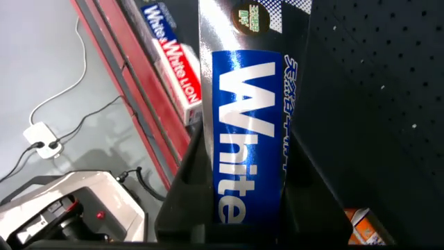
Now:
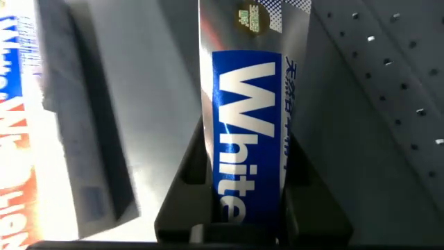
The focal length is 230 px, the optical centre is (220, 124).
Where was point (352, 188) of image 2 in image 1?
[329, 93]
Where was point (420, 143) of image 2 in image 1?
[357, 67]
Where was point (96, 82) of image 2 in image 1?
hidden
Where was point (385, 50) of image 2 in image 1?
[335, 22]
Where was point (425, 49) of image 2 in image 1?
[353, 19]
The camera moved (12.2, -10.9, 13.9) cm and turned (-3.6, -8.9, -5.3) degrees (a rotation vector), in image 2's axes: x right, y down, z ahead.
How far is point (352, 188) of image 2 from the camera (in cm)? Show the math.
Match in image 1: (329, 93)
Lens distortion: small
Without the rotation = (329, 93) rotated by (3.6, 8.9, 5.3) degrees = (381, 88)
Shift in y = 88 - 188 = -100 px
Pixels from centre = 88 - 124 = -36 px
Depth = (focal length * move down - pixels from centre * move ahead) / shift = (230 * (-10.9) - (-36) * 13.9) / (-100) = (-2507 - (-500.4)) / (-100) = -2006.6 / (-100) = 20.1 cm
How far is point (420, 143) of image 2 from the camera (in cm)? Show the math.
Match in image 1: (357, 67)
Lens distortion: small
Without the rotation = (357, 67) rotated by (3.6, 8.9, 5.3) degrees = (420, 60)
Shift in y = 60 - 143 = -83 px
Pixels from centre = 60 - 124 = -64 px
Depth = (focal length * move down - pixels from centre * move ahead) / shift = (230 * (-10.9) - (-64) * 13.9) / (-83) = (-2507 - (-889.6)) / (-83) = -1617.4 / (-83) = 19.5 cm
